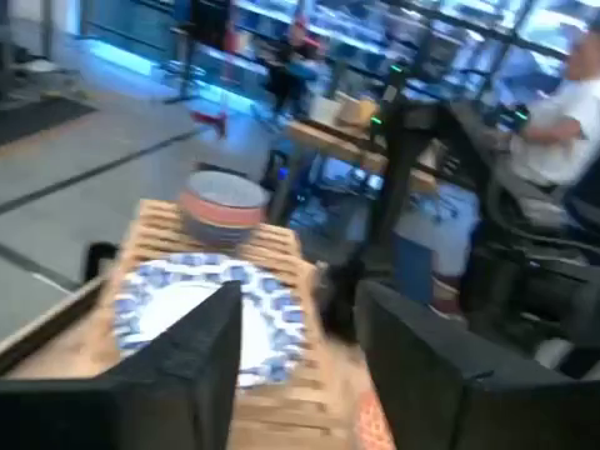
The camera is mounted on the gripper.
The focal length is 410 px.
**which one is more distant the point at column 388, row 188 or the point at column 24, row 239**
The point at column 24, row 239

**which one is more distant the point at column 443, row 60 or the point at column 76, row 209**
The point at column 443, row 60

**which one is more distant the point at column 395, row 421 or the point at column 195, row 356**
The point at column 395, row 421

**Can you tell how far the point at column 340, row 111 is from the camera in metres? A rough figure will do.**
1.7 m

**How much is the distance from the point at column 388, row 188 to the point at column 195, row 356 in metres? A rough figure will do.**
0.6 m

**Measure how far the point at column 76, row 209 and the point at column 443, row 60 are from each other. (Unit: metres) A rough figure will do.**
3.0 m

